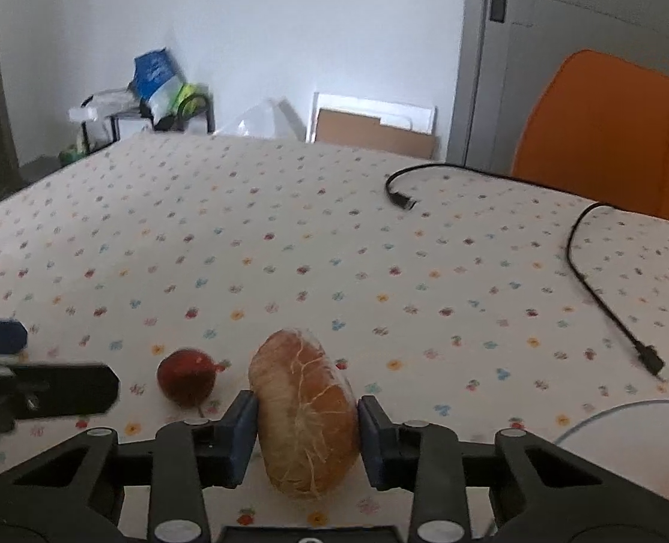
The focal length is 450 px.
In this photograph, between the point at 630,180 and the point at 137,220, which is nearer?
the point at 137,220

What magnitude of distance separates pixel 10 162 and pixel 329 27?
207.5cm

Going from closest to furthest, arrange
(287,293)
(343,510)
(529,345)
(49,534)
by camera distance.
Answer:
(49,534) → (343,510) → (529,345) → (287,293)

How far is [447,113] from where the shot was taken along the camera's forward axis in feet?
5.14

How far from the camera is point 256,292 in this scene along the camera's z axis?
0.26m

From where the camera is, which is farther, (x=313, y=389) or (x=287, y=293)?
(x=287, y=293)

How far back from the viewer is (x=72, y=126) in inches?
83.59

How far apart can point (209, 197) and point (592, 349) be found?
0.31m

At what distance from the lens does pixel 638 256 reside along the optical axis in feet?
1.05

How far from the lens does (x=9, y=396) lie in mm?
98

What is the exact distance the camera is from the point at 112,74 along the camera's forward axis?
6.211ft

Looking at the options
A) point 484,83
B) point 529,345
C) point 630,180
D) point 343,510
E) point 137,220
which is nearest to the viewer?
point 343,510

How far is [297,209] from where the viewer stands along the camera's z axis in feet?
1.16

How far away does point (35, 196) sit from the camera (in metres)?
0.38

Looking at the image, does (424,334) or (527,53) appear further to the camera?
(527,53)

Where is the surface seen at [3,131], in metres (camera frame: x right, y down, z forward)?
(-1.963, -0.878, 2.053)

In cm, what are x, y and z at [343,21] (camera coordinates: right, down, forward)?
(4.3, -94.1, 149.8)

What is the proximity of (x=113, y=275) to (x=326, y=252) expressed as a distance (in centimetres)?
14.5

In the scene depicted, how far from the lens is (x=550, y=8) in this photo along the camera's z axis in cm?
121.6

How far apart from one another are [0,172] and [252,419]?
2923mm

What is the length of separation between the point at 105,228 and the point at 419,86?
1.48 m

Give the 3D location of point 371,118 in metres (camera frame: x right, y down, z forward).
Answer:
(0.141, -0.571, 1.604)

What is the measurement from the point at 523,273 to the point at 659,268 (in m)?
0.15
